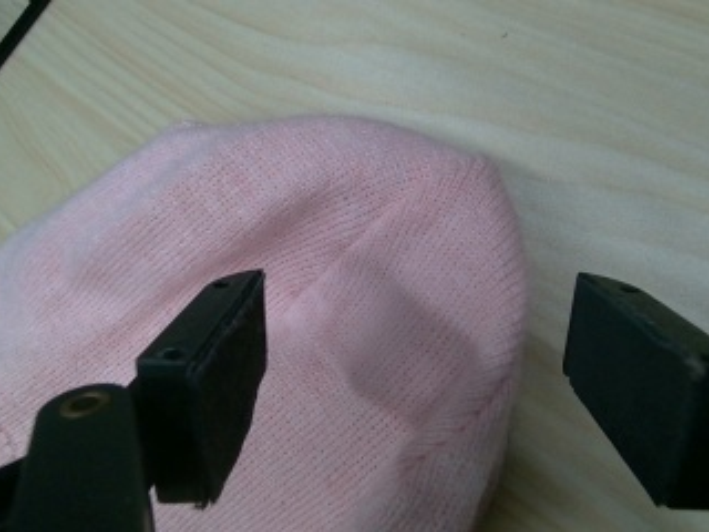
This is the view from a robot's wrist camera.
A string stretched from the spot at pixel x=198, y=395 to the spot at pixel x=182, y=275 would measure 7.5 centimeters.
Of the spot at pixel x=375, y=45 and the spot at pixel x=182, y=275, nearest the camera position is the spot at pixel x=182, y=275.
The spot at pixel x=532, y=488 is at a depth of 12.6 centimeters.
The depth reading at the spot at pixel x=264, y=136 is 12.6 centimeters.
